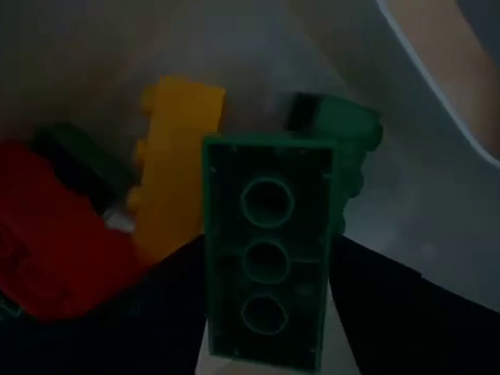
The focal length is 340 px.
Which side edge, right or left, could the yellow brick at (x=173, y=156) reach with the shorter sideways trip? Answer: Left.
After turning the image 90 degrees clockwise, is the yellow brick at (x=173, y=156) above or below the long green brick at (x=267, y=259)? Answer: Above.
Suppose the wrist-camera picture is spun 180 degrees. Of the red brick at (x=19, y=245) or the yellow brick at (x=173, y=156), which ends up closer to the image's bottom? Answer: The yellow brick.
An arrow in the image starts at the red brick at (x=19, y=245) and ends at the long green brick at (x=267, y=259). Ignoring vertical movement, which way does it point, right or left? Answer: Right.
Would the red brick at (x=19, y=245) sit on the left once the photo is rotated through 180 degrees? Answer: No.
